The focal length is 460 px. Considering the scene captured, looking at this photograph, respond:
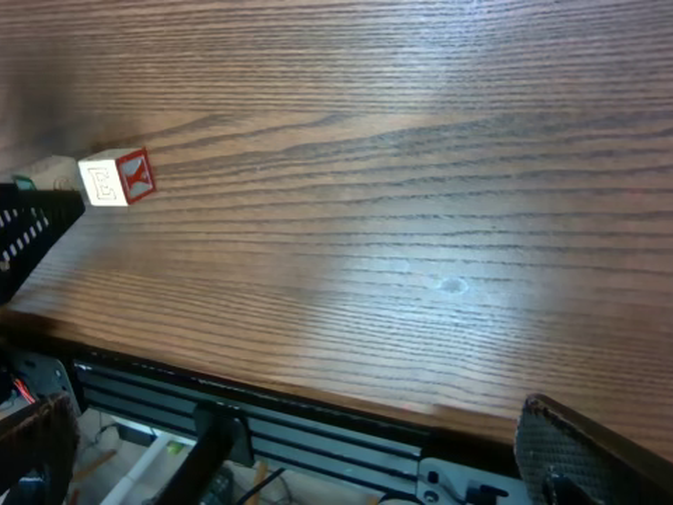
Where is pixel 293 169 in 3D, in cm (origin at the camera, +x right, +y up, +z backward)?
(-2.5, 4.8, -25.9)

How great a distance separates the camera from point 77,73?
0.901ft

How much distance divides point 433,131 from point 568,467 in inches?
6.91

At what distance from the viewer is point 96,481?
1.858m

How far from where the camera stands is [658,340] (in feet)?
0.793

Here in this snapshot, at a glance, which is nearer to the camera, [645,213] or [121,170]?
[645,213]

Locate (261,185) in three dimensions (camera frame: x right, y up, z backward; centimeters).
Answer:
(-4.5, 4.0, -27.0)

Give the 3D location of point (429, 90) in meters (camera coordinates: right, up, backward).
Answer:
(0.044, 0.077, -0.221)

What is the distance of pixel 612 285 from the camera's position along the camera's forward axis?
236 millimetres

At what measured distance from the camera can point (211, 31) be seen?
0.238 m

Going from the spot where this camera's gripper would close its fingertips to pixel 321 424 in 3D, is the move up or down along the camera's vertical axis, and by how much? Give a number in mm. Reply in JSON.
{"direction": "down", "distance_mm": 86}

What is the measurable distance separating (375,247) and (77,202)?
190 mm

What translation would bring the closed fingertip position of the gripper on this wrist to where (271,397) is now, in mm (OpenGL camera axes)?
(-40, -74, -244)

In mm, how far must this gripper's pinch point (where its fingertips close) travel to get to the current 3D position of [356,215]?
176

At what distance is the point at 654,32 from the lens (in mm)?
188

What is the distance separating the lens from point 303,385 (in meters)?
0.331

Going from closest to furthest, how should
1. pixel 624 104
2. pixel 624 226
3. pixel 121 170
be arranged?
1. pixel 624 104
2. pixel 624 226
3. pixel 121 170

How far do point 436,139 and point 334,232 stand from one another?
0.255 feet

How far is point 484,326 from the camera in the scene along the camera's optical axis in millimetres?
267

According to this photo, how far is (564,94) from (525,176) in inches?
1.52

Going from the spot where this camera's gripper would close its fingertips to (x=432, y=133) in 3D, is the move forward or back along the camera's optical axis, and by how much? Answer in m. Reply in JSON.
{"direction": "forward", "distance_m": 0.135}

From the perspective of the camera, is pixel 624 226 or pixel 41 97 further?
pixel 41 97

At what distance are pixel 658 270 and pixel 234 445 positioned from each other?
293 millimetres

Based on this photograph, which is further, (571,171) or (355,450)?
(355,450)

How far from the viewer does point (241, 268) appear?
0.993ft

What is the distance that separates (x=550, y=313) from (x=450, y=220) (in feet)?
0.238

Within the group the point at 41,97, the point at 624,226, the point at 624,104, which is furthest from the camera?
the point at 41,97
